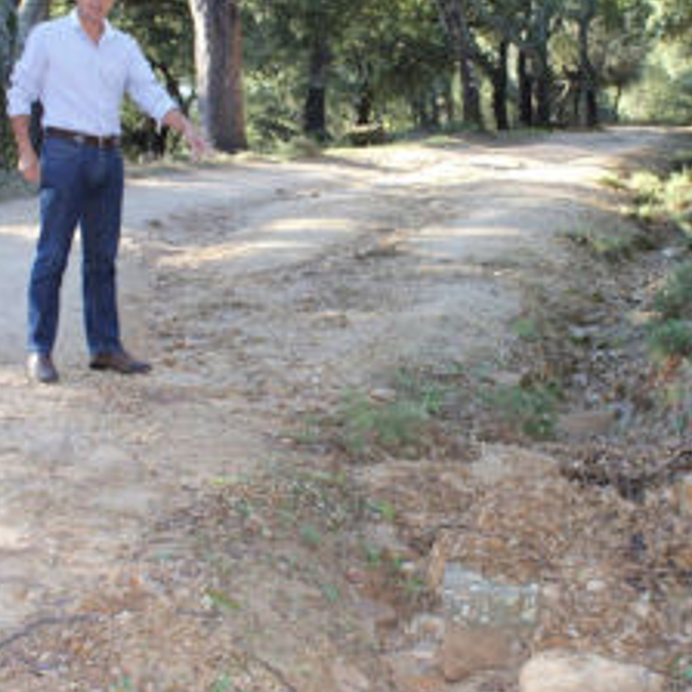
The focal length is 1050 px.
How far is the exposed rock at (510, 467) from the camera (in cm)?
457.6
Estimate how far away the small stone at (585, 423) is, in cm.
541.8
